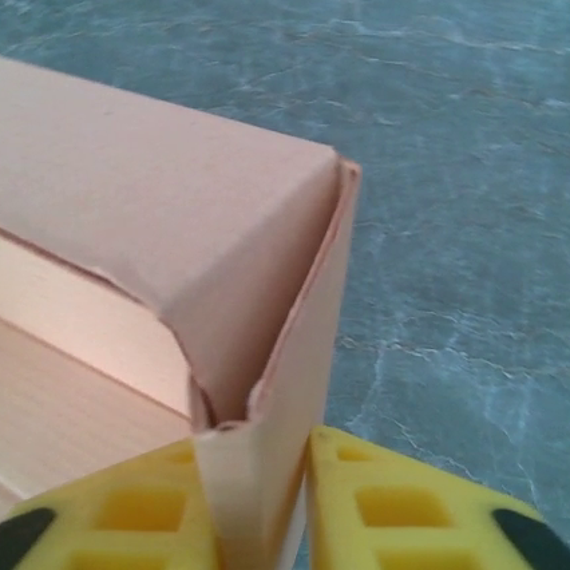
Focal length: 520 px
my fingertips and the paper box at pixel [92, 272]: how far apart, in cm? Number only.
Answer: 4.9
